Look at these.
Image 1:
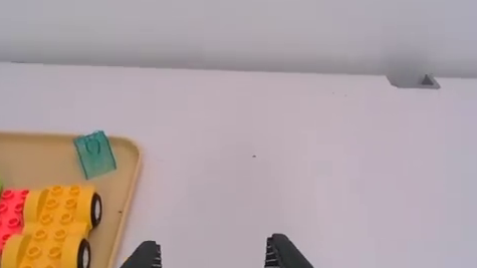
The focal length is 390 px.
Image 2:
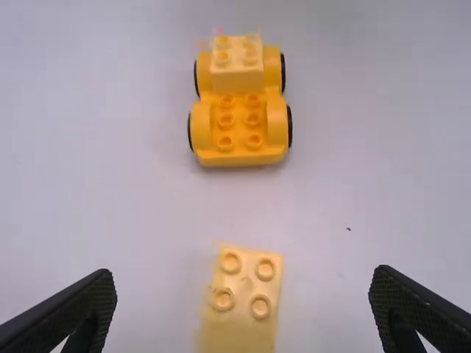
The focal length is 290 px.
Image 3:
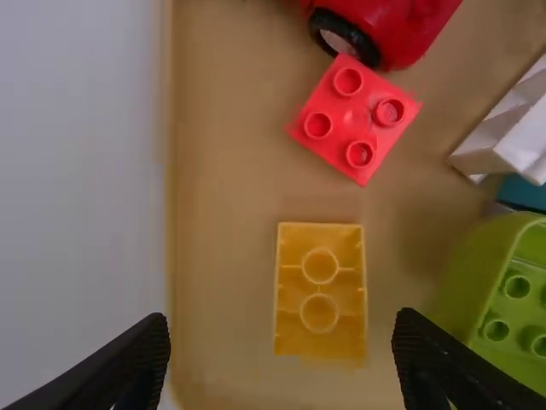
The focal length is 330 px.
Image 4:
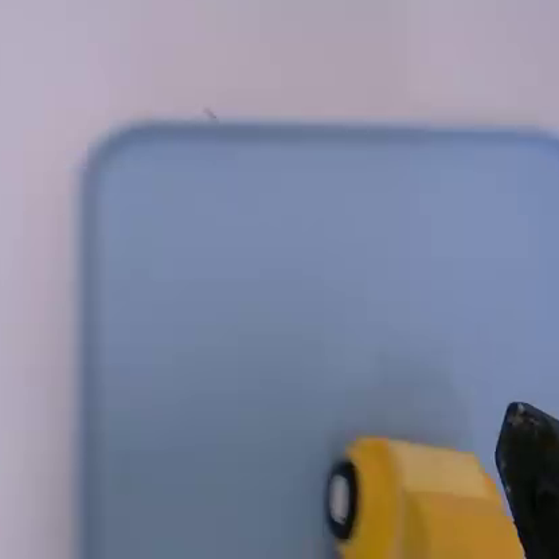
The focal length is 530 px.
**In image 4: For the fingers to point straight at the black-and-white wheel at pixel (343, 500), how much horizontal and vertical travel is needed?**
right: 37 mm, down: 97 mm

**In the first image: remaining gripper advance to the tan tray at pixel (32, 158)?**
279 mm

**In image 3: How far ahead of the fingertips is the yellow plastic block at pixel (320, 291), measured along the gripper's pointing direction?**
27 mm

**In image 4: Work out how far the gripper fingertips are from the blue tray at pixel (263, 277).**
145 mm

